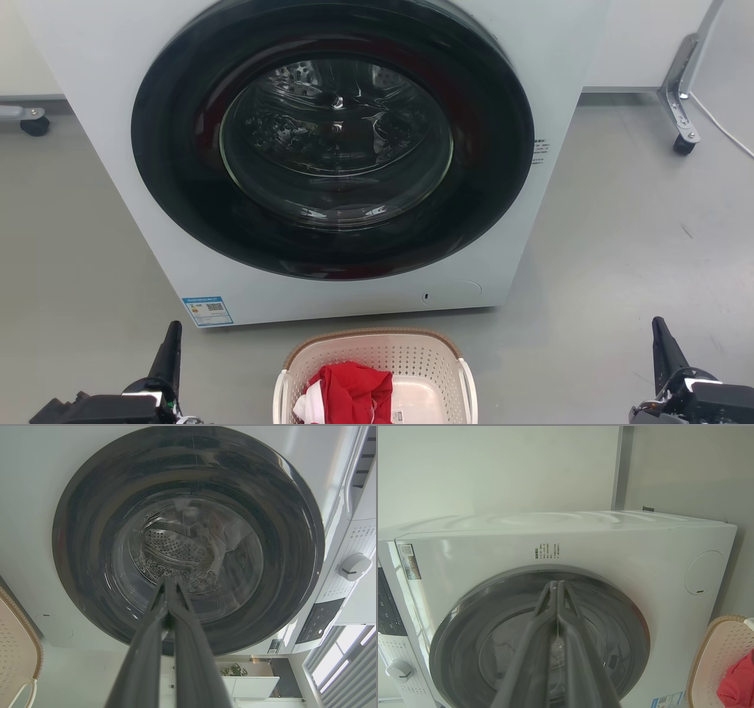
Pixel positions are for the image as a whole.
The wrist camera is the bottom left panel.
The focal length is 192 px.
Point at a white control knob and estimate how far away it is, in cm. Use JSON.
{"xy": [355, 566], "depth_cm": 29.8}
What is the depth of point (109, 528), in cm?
35.2
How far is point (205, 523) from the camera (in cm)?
36.3
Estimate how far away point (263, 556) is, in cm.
36.3
